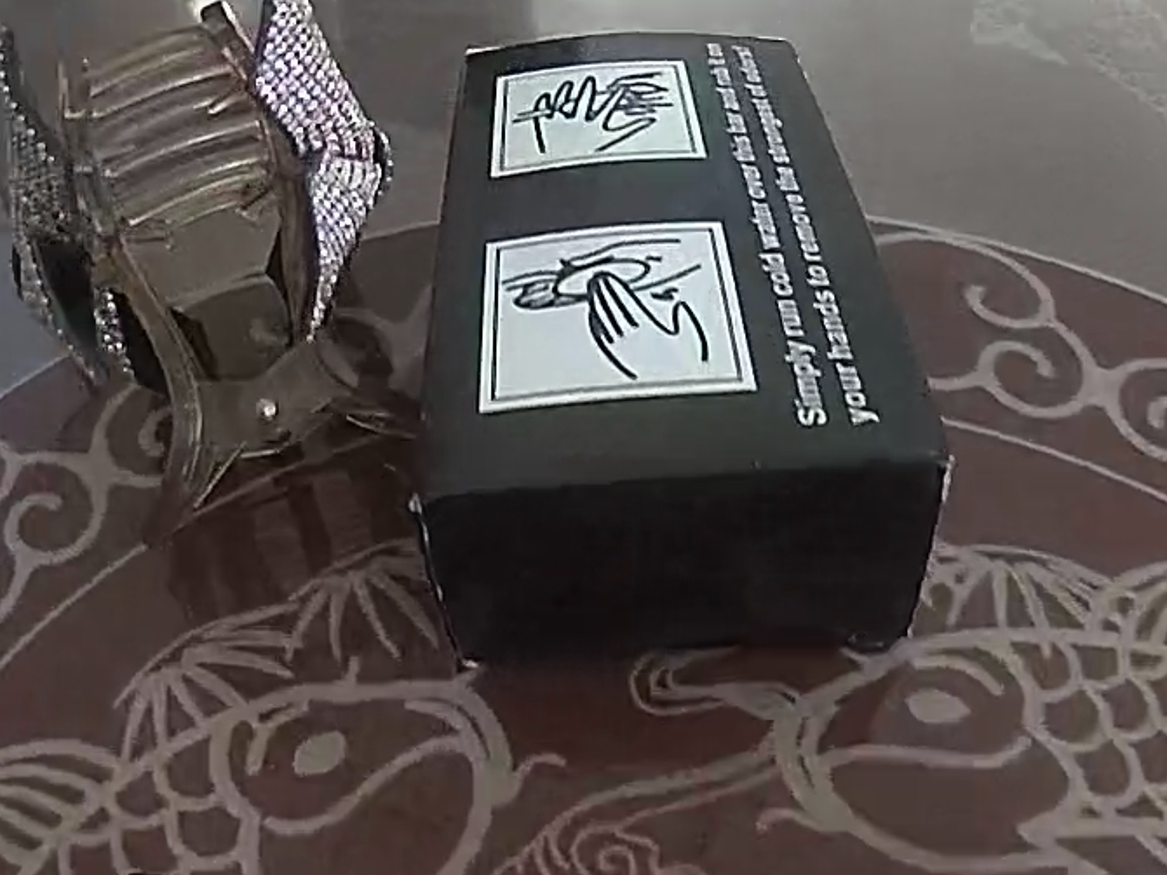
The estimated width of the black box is 0.056 meters.
